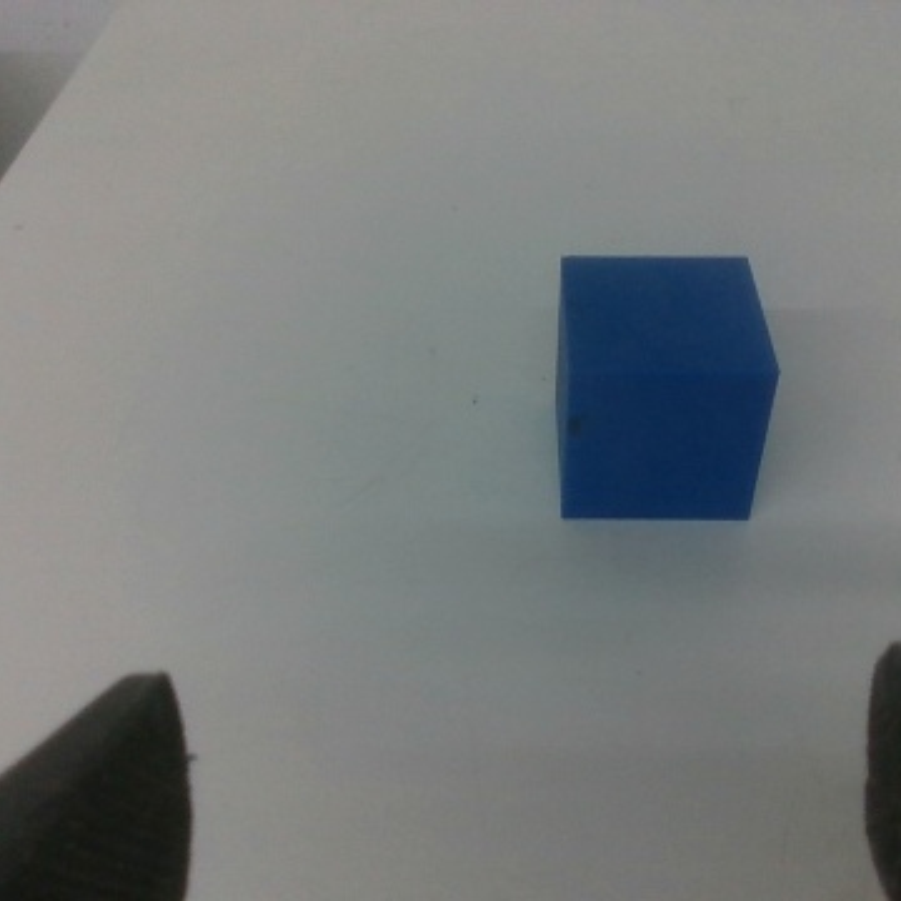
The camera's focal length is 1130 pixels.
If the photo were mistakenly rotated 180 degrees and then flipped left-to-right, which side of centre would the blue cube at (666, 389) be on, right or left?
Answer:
right
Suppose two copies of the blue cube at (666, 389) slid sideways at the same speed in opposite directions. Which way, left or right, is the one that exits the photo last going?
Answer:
left
